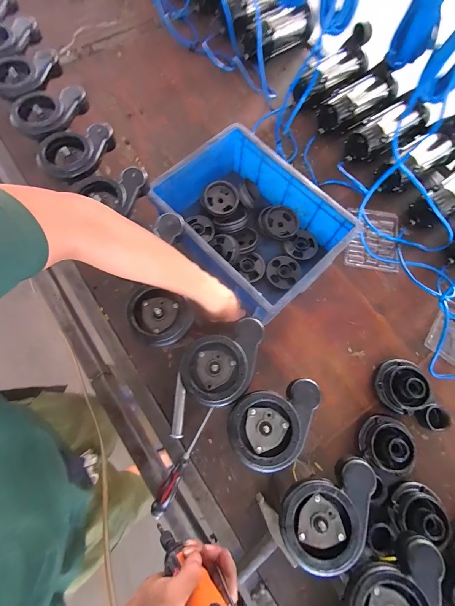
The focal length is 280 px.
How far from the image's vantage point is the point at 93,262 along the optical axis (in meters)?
0.323

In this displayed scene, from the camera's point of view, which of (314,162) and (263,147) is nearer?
(263,147)

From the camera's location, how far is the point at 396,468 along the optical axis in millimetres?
561

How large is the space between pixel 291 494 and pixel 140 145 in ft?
3.219

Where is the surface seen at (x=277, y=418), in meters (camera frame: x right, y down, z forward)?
(0.082, 0.190, 0.457)

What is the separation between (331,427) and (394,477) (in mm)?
143

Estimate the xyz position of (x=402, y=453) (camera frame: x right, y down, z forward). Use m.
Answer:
(0.345, 0.298, 0.548)

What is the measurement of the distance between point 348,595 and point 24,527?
0.438m

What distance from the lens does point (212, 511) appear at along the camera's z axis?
56.8 centimetres

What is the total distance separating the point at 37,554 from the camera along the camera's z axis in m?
0.351

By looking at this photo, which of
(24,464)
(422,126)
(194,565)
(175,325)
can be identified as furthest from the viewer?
(422,126)

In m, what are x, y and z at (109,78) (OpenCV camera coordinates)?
(-0.402, -0.769, 0.948)

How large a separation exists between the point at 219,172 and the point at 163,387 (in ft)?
1.893

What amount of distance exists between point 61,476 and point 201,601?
26.7 centimetres

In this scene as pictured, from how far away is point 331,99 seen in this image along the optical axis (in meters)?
0.819

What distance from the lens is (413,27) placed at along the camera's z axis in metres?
0.450

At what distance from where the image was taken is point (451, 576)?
0.530 m

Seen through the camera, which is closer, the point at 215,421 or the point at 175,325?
the point at 175,325

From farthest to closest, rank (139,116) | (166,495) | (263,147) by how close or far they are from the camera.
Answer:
(139,116) > (263,147) > (166,495)

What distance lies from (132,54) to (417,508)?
143.2 cm

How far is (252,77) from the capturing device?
0.886 metres

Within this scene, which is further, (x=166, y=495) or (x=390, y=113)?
(x=390, y=113)

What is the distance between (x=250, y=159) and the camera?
2.447 feet
